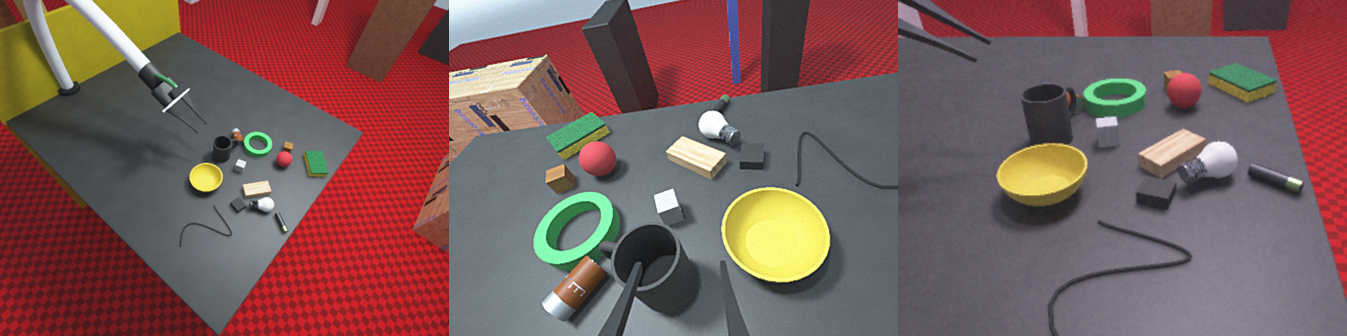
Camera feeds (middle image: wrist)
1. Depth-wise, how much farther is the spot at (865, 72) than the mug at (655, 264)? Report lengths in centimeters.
139.1 centimetres, approximately.
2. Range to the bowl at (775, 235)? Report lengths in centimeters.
About 28.0 centimetres.
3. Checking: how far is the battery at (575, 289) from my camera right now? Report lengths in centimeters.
About 27.5 centimetres.
